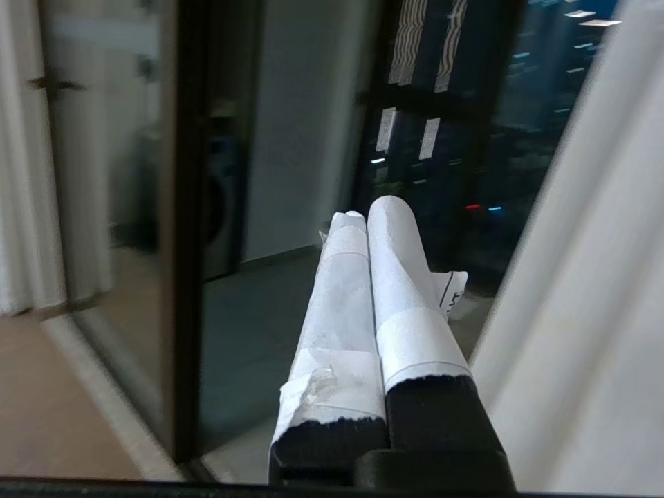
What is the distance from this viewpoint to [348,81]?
255.1 centimetres

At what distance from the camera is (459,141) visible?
2316 millimetres

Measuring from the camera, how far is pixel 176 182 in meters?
1.083

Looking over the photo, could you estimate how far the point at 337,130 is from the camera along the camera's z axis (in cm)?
266.2

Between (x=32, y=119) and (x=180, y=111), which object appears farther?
(x=32, y=119)

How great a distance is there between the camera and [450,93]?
2294 millimetres

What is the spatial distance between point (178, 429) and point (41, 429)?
1.676 feet

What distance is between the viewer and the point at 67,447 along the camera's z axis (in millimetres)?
1430

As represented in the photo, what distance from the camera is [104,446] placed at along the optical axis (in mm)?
1447

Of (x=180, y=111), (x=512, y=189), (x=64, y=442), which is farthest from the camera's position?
(x=512, y=189)

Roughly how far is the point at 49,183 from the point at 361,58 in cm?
170.8

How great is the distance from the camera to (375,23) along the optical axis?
2.440 metres

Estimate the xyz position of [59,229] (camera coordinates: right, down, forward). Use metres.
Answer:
(-1.189, -0.083, 1.911)

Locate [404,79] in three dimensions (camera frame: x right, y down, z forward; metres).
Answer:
(0.397, -0.936, 2.451)

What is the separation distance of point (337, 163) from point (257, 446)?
1708mm

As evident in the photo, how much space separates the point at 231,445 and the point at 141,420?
32.6cm

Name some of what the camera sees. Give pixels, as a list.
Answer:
- curtains (646, 277)
